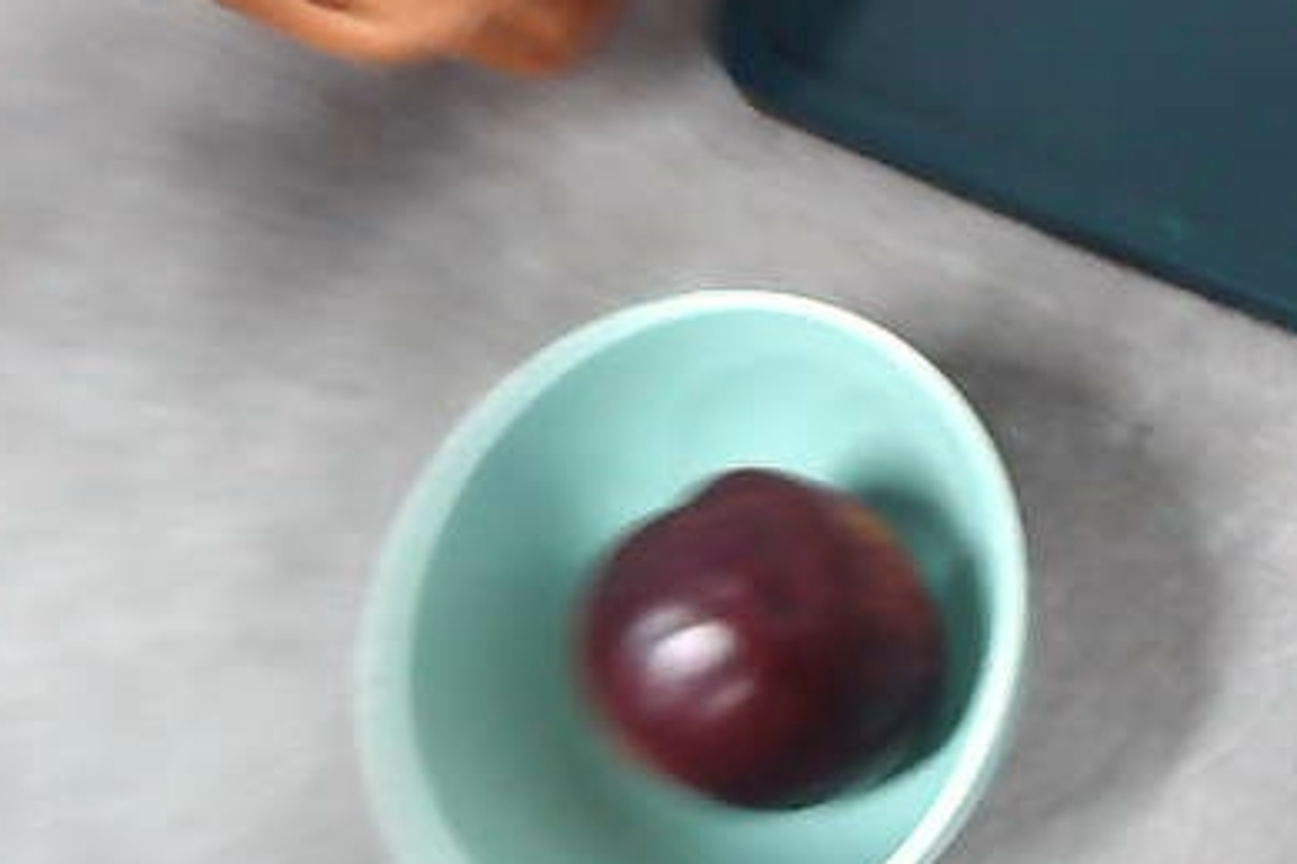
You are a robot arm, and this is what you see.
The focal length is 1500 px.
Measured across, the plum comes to 60 mm.
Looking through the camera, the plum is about 239 mm away.
